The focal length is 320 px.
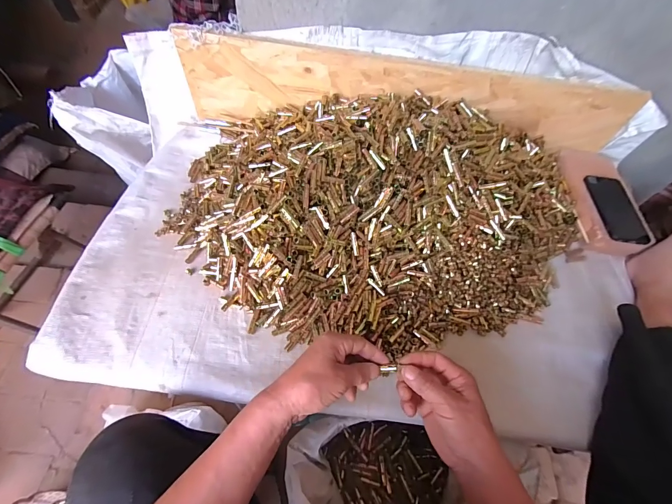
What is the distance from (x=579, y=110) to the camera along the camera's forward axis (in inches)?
24.90

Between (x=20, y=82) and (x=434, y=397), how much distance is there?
259.9 centimetres

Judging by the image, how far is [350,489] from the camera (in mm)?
485

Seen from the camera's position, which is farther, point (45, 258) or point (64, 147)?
point (64, 147)

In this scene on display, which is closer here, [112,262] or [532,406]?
[532,406]

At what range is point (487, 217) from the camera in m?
0.555

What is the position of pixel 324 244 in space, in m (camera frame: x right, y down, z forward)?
(-0.019, -0.013, 0.545)

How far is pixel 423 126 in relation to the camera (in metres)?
0.563

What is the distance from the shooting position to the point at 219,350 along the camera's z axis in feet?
1.598

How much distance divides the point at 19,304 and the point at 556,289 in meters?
1.420

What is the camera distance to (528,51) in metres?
0.569

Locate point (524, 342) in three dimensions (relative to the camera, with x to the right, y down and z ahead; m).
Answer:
(0.307, 0.147, 0.529)

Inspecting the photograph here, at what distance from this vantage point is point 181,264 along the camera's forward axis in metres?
0.567

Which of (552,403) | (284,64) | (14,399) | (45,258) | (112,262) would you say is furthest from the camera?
(45,258)

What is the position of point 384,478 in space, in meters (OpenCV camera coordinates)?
(0.075, 0.352, 0.504)

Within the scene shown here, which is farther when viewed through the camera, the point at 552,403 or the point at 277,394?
the point at 552,403

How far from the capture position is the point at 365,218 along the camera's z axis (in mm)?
568

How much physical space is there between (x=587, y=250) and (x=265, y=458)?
2.173 feet

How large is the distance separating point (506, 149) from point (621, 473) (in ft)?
1.618

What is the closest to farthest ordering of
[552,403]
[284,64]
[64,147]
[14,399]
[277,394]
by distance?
[277,394] < [552,403] < [284,64] < [14,399] < [64,147]

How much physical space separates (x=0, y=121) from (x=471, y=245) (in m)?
1.761

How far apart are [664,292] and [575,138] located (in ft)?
1.131

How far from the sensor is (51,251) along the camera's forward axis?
1039mm
